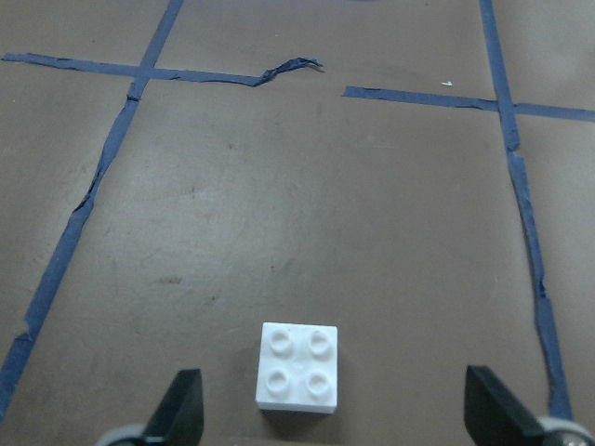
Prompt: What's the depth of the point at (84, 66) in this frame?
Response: Estimated at 0.294 meters.

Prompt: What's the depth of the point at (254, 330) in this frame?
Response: Estimated at 0.202 meters.

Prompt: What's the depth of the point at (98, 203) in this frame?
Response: Estimated at 0.237 meters.

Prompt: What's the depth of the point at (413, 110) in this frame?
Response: Estimated at 0.277 meters.

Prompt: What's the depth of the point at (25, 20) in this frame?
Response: Estimated at 0.321 meters.

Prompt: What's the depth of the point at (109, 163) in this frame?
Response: Estimated at 0.252 meters.

